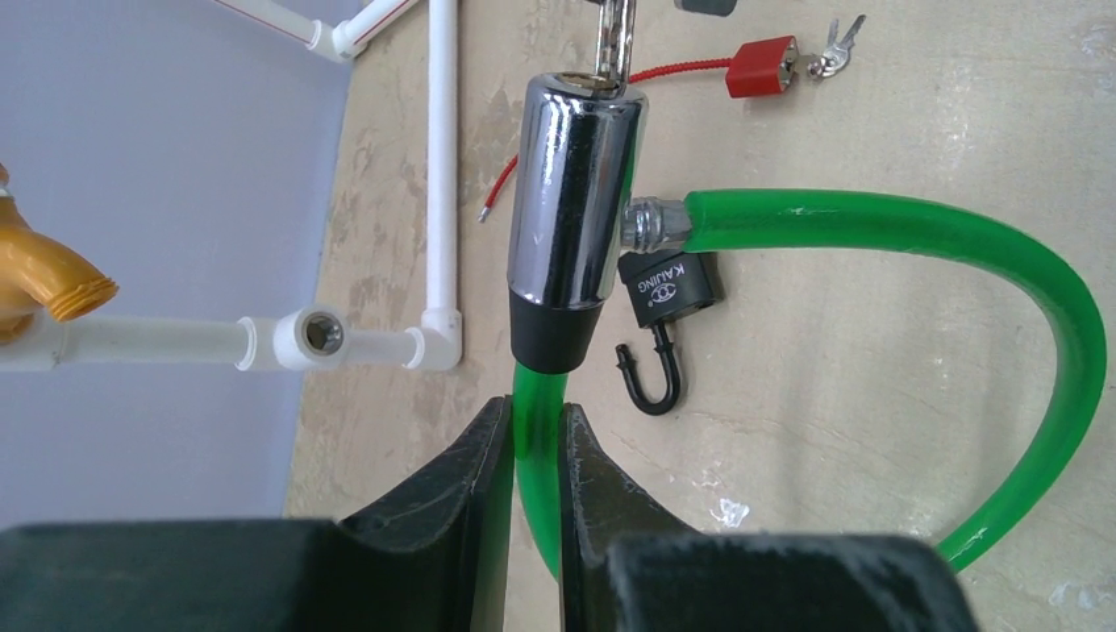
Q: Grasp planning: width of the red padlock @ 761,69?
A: Something like 3.7 centimeters.
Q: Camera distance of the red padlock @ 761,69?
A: The camera is 31.0 centimeters from the red padlock @ 761,69.
